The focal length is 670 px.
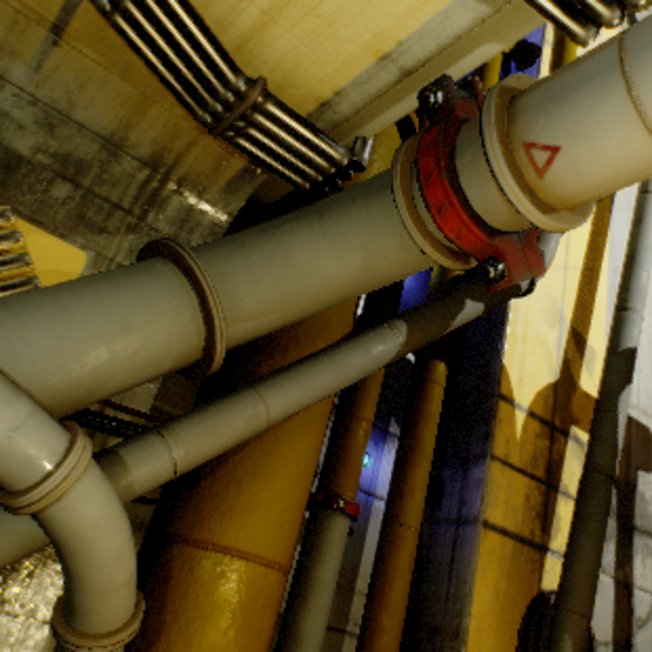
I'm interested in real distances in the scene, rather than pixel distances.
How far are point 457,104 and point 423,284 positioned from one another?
2838 mm

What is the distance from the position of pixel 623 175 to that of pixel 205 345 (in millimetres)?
1827

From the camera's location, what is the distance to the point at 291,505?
3.52 m

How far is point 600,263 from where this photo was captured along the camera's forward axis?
20.7 ft

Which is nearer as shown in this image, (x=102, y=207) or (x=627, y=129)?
(x=627, y=129)

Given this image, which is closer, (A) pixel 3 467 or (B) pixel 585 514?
(A) pixel 3 467

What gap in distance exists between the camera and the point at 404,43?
2635mm

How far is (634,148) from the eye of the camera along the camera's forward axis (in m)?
2.07

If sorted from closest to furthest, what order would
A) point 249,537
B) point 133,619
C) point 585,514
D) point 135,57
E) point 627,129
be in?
1. point 627,129
2. point 133,619
3. point 135,57
4. point 249,537
5. point 585,514

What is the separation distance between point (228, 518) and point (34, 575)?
0.81 metres

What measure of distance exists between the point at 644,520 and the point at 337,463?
130 inches

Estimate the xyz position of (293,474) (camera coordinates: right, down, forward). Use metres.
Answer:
(-0.15, 0.74, 3.55)

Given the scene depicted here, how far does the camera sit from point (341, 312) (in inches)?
156

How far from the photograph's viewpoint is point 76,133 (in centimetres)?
346

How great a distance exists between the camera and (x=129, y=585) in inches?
105

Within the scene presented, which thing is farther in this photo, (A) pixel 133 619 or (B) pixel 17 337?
(A) pixel 133 619

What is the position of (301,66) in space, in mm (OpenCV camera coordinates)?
(-96, -1147, 2901)

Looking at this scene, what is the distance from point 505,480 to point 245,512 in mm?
2249

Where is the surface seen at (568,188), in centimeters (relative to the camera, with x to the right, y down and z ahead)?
(88, -50, 231)

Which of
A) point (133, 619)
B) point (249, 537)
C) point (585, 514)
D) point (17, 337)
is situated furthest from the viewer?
point (585, 514)

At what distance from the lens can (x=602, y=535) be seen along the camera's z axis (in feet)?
15.1

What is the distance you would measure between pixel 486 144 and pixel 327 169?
1125 millimetres

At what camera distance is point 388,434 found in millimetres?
4885
